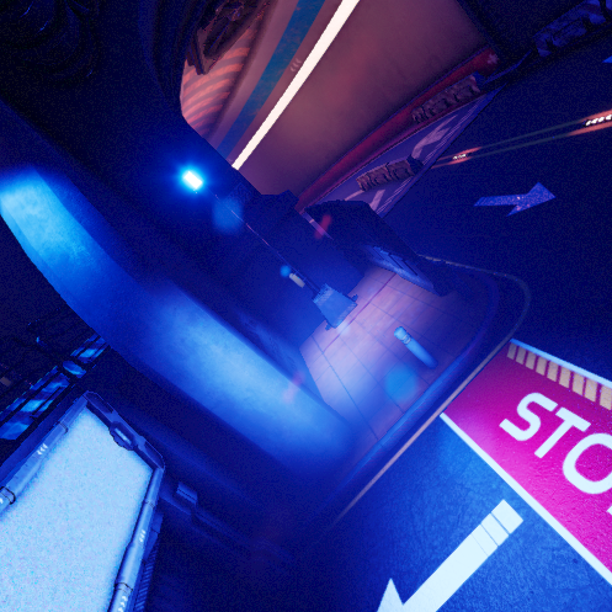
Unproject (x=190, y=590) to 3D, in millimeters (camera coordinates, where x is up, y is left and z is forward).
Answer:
(-4098, 1671, 5828)

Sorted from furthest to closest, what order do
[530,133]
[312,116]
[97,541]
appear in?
[312,116], [530,133], [97,541]

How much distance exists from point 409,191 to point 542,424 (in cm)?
1367

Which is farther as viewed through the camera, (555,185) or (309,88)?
(309,88)

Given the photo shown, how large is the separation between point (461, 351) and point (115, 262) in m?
6.30

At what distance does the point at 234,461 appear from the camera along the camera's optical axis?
27.7 ft

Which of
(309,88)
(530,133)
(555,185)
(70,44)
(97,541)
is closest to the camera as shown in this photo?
(97,541)

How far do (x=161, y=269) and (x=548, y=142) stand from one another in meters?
10.5

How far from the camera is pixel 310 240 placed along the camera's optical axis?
13.1 m

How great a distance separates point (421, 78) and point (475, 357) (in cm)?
2294

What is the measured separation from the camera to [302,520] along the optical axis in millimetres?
7515

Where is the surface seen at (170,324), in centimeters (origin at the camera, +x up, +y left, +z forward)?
(-30, 225, 658)

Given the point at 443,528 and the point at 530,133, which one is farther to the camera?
the point at 530,133

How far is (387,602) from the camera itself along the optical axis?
17.6ft

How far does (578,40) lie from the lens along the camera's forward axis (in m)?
13.5

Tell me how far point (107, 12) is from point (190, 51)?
30.1ft

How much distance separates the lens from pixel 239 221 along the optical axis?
38.7ft

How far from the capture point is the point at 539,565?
14.1 feet

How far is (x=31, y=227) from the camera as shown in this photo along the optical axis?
7.12 metres

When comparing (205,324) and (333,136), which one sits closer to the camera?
(205,324)

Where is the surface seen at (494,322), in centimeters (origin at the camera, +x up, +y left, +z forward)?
(-28, -347, 723)

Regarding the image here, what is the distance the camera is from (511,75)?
16.6m

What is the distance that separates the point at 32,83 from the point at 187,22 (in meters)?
7.24
